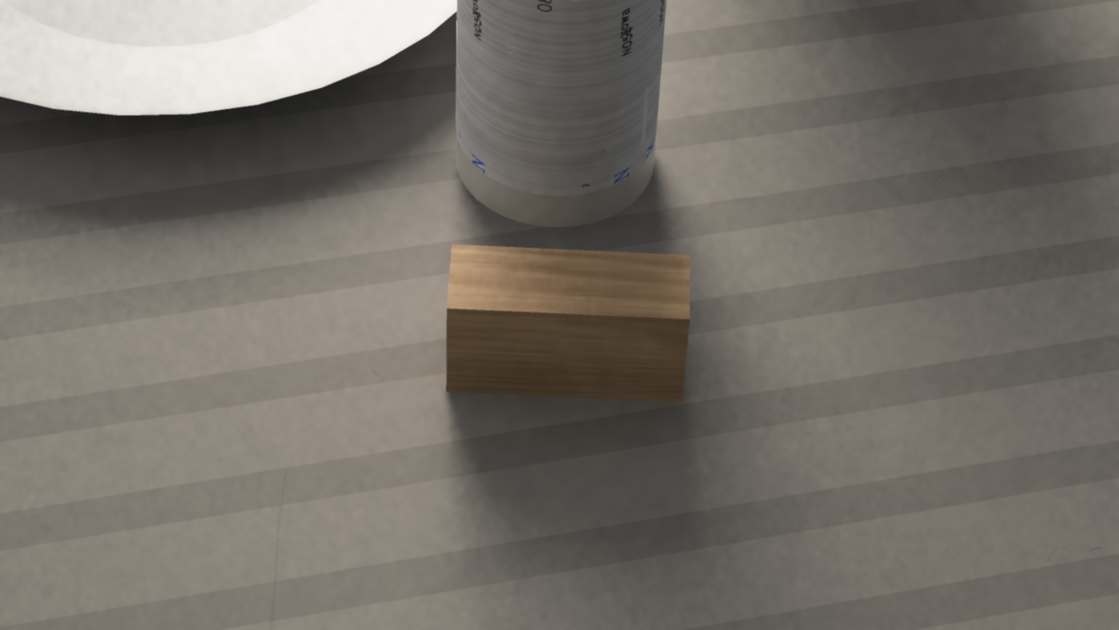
The camera sees the spot at (780, 328) at a depth of 982 millimetres.
The picture puts the block at (567, 323) at a depth of 932 millimetres.
From the lens, the spot at (874, 12) is about 1095 millimetres away.
